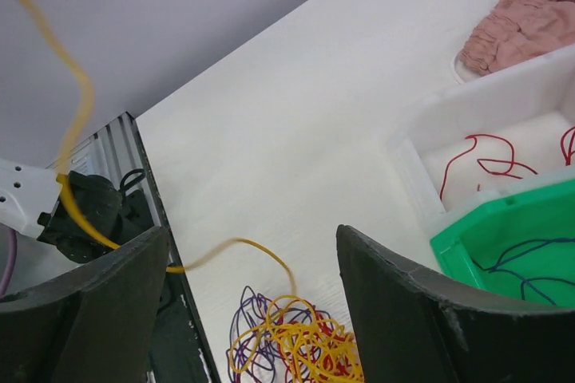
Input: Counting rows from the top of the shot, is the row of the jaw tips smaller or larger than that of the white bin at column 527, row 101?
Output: larger
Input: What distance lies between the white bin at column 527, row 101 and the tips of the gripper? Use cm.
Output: roughly 34.5 cm
